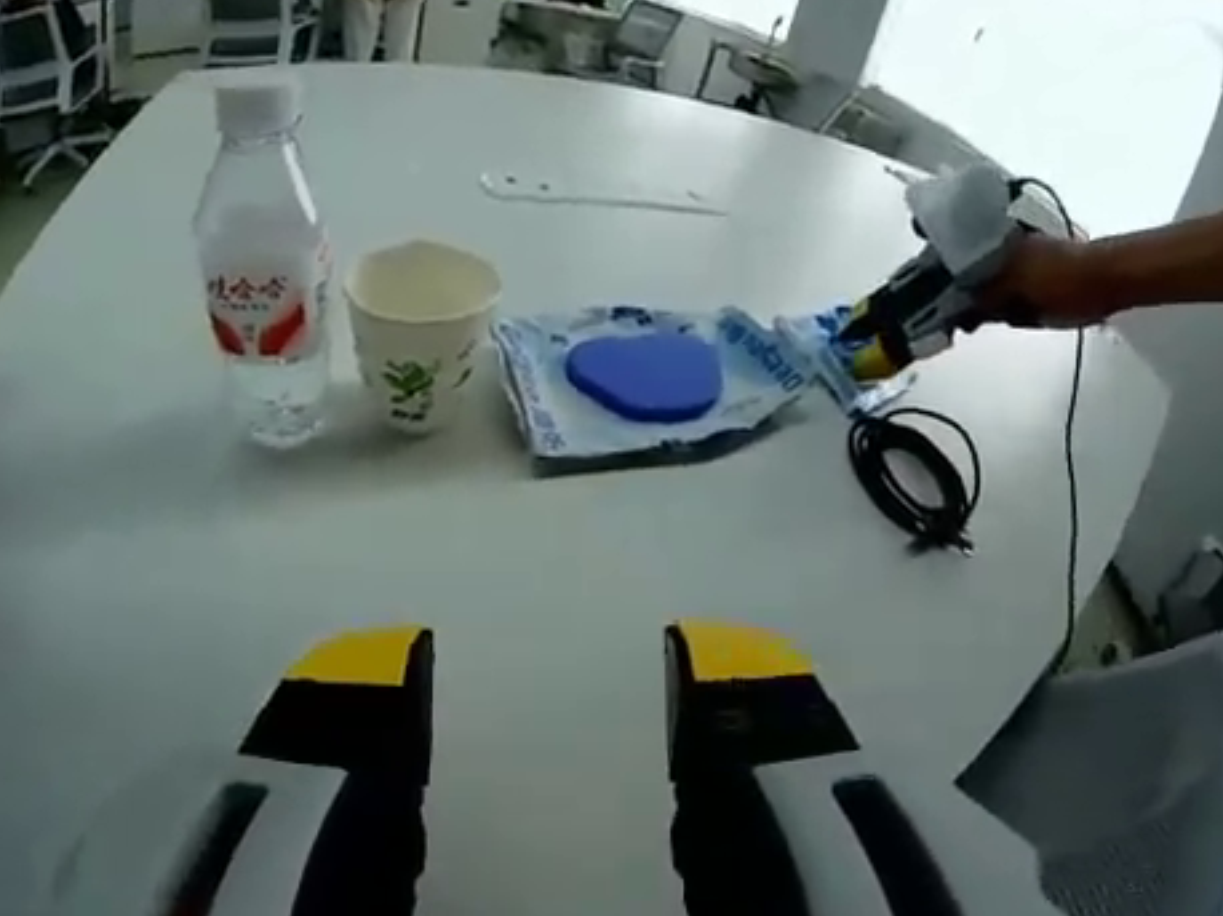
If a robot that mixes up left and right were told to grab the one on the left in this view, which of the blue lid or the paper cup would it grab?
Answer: the blue lid
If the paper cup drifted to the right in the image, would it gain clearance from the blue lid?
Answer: no
